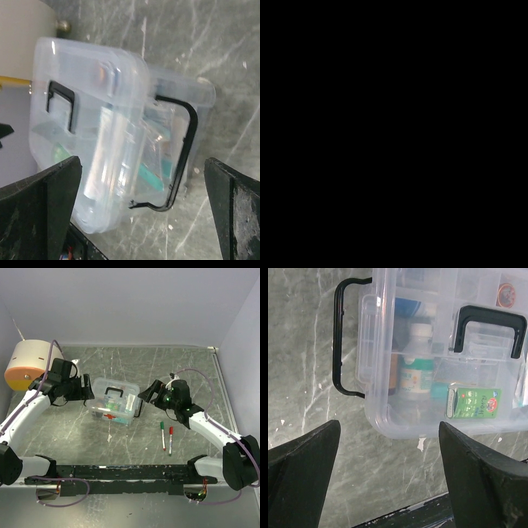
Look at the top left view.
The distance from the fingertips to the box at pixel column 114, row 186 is 47 mm.
